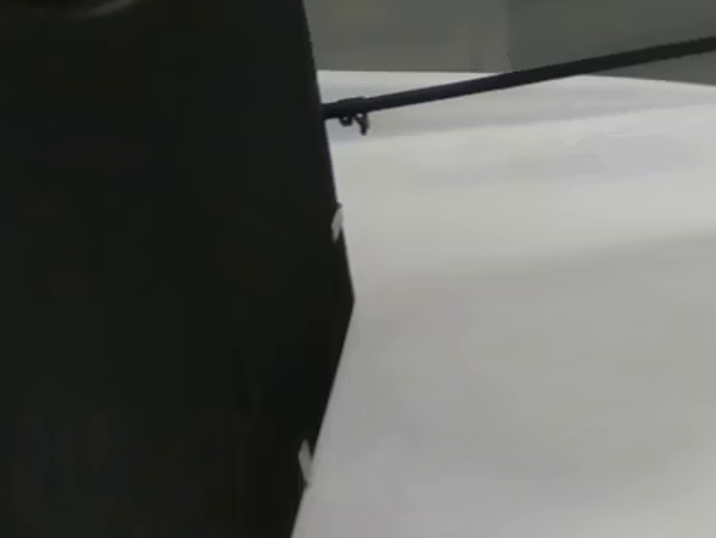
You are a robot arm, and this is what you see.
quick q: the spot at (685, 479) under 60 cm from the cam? No.
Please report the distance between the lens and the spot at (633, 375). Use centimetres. About 103.5 cm.
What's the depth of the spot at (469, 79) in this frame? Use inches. About 55.1 in.
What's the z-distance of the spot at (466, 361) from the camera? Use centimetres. About 107.7 cm.
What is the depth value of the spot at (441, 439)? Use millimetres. About 1001 mm.
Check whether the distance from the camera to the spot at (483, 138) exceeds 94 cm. Yes.
